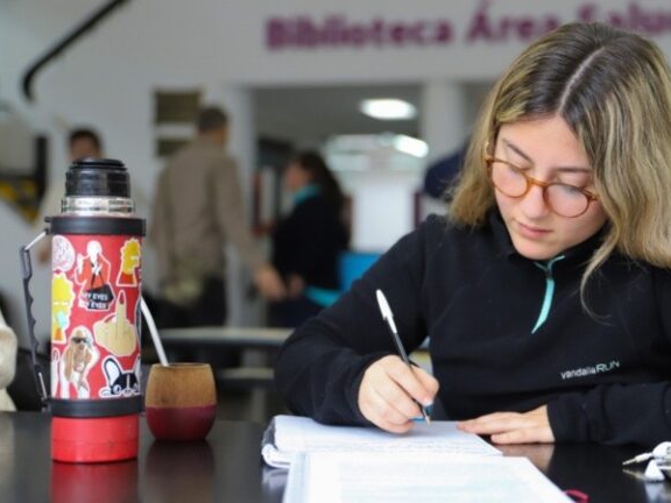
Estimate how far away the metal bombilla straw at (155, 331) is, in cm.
130.0
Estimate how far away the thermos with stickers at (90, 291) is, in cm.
112.4
